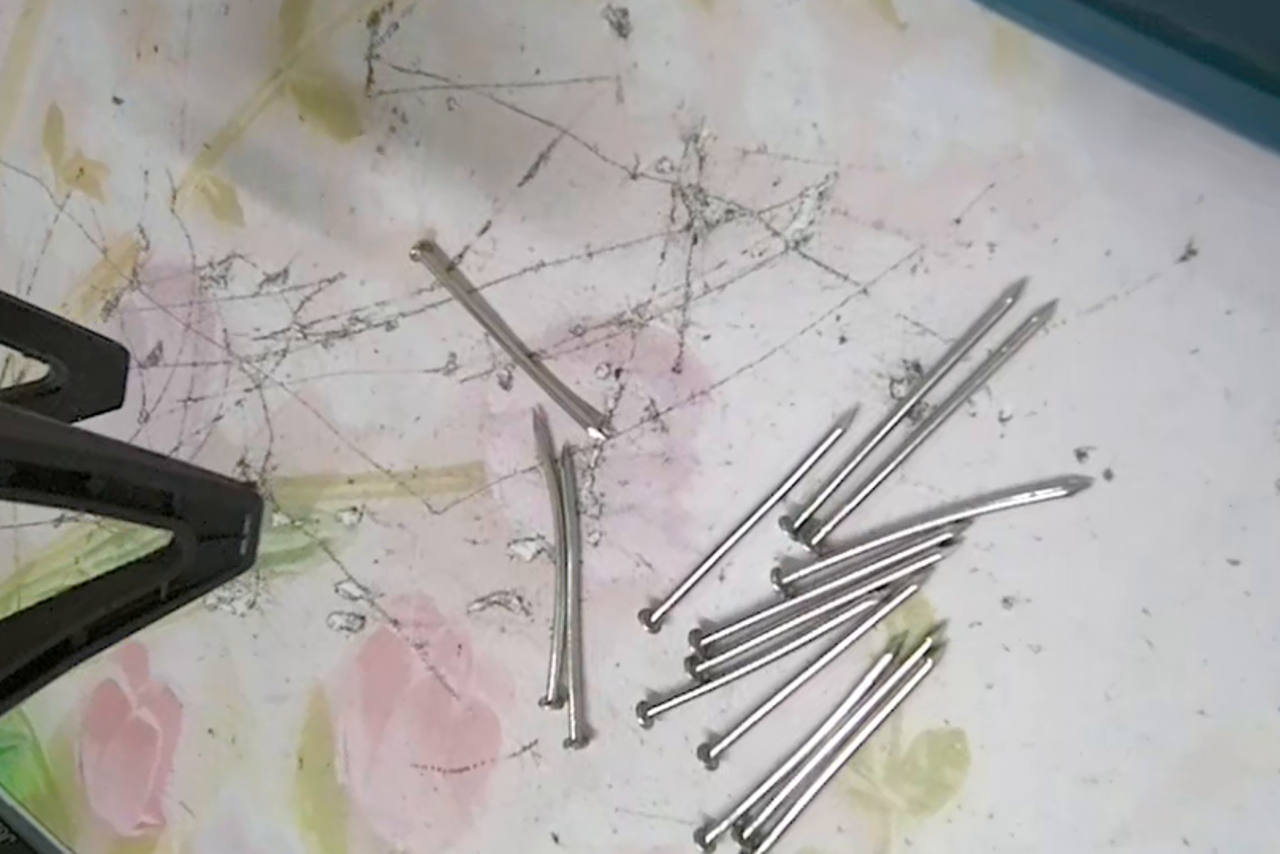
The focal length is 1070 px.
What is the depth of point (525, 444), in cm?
28.5
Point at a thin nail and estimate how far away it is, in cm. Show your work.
Location: (439, 263)
Opposite edges: (417, 243), (604, 436)
Span in pixels = √((604 - 417)² + (436 - 243)²) = 269 px
Actual span ≈ 7.5 cm
Distance from the camera = focal length · actual span / span in pixels = 1070 · 7.5 / 269 = 29.8 cm
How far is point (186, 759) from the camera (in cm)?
35.5
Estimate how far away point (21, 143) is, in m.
0.365
